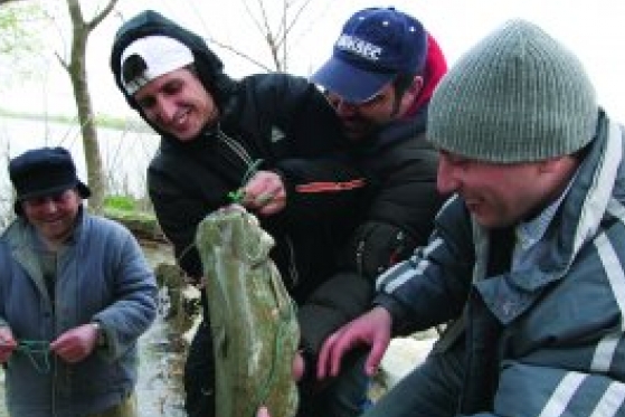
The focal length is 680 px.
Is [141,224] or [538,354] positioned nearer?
[538,354]

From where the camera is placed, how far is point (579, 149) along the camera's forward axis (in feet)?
5.37

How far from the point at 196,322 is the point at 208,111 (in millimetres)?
4811

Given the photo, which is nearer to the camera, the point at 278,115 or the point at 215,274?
the point at 215,274

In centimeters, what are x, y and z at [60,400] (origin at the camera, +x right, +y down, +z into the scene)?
(-128, 98, 342)

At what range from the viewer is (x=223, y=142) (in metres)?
2.60

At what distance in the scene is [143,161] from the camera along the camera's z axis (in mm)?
9955

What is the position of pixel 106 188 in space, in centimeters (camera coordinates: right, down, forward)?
(-323, -32, 1064)

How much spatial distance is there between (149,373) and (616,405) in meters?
5.87

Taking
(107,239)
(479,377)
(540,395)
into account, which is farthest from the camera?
(107,239)

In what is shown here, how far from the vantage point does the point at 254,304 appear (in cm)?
195

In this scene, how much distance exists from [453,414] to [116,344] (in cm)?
176

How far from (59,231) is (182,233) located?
3.46 ft

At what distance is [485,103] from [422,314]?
97 cm

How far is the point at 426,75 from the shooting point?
268 cm

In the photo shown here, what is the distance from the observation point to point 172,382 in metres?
6.31

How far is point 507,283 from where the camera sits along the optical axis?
168cm

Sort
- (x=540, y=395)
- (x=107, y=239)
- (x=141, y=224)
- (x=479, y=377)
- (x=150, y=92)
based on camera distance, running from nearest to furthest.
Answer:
(x=540, y=395) → (x=479, y=377) → (x=150, y=92) → (x=107, y=239) → (x=141, y=224)

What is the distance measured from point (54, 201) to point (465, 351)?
2.16 meters

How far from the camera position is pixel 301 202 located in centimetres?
239

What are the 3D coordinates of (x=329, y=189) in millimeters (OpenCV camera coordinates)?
(58, -67, 2429)

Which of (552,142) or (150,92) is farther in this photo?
(150,92)

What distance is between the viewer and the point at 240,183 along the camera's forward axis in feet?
8.50
